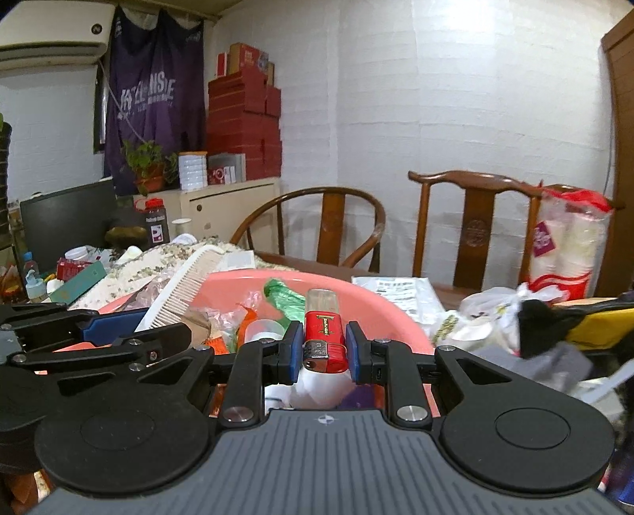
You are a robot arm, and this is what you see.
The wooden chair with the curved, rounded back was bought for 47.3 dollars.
Q1. Report the depth value at the spot at (547, 69). Tell me briefly.
A1. 0.857 m or so.

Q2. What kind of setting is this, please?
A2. A cluttered indoor room

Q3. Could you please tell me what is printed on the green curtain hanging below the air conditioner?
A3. The hanging cloth is dark purple, not green; its lettering is only partly legible.

Q4. For this image, determine the depth of the cup pack @ (567, 246). Tell me briefly.
A4. Roughly 0.368 m.

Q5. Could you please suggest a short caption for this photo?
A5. Gripper at work in a cluttered room

Q6. Tell me the distance between the cup pack @ (567, 246) and the spot at (421, 245). Tell me briefly.
A6. 0.645 m

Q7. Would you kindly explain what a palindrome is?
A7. A palindrome is a word or phrase that reads the same forwards and backwards, such as "level".

Q8. please estimate depth for the spot at (421, 245)
Tell me briefly.
A8. About 1.009 m.

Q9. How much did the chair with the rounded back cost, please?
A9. 47.3 dollars

